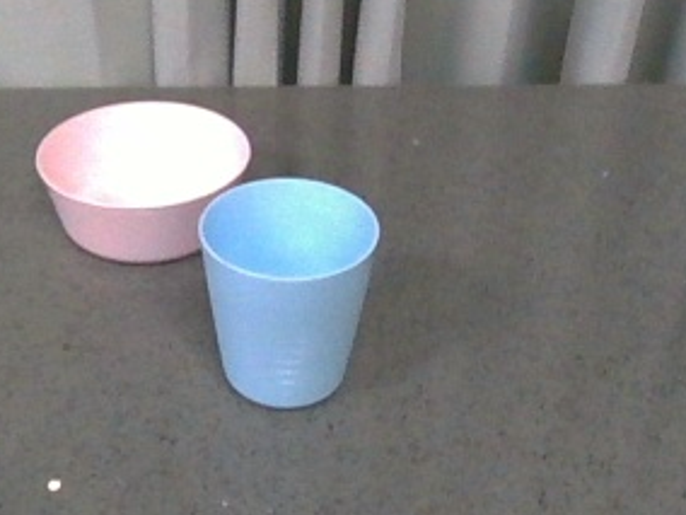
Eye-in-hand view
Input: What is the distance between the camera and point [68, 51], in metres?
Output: Approximately 0.706 m
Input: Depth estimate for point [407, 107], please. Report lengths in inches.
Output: Approximately 28.4 in
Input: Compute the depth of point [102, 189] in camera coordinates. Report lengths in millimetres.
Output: Approximately 584 mm
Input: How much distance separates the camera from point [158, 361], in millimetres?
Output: Approximately 460 mm
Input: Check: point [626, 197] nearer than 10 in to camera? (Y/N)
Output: N
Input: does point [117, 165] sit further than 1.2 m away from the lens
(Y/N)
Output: N
